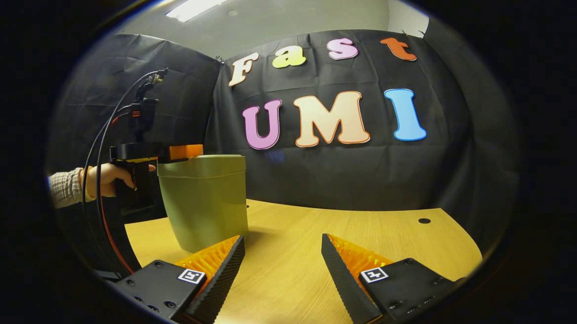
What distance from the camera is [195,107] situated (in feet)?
3.19

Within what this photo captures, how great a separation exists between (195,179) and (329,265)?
288 mm

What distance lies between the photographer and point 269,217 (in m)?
0.66

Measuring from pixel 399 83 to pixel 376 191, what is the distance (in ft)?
2.15

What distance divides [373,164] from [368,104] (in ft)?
1.11

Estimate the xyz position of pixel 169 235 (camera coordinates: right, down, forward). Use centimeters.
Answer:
(-41.3, 28.9, 36.7)

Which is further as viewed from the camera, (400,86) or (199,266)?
(400,86)

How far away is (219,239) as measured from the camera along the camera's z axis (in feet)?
0.99

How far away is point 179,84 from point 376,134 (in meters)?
1.29

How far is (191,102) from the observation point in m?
0.93

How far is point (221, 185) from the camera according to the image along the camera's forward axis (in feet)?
1.05

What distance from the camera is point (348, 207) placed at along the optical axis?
0.71 m

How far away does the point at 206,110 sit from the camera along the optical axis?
1084 millimetres

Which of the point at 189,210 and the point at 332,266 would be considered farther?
the point at 189,210

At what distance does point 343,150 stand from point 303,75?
0.56m

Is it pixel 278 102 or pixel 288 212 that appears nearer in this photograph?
pixel 288 212

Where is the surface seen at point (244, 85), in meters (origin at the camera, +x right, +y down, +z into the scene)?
(-0.327, -0.665, 1.029)

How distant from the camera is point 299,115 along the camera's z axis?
82.8 centimetres

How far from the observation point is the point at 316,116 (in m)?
0.79

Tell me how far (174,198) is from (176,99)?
93.2 cm

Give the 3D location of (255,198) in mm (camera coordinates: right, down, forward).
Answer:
(-212, 263, 976)

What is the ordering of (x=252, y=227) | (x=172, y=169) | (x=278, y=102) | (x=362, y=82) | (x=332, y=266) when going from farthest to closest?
(x=278, y=102)
(x=362, y=82)
(x=252, y=227)
(x=172, y=169)
(x=332, y=266)

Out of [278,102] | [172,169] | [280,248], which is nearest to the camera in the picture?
[172,169]
